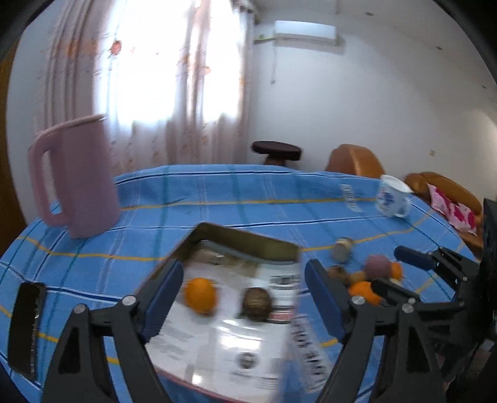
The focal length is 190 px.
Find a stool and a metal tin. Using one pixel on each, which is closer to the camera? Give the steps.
Stool: pixel (276, 150), depth ≈ 199.4 cm
Metal tin: pixel (248, 241), depth ≈ 26.1 cm
Depths: 26.1 < 199.4
Closer: metal tin
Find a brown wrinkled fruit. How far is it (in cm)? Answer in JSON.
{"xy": [256, 302], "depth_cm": 18.0}
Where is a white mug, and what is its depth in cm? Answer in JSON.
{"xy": [393, 200], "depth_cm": 40.0}
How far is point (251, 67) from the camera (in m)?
1.91
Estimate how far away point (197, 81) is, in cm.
124.0
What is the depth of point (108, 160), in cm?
28.5
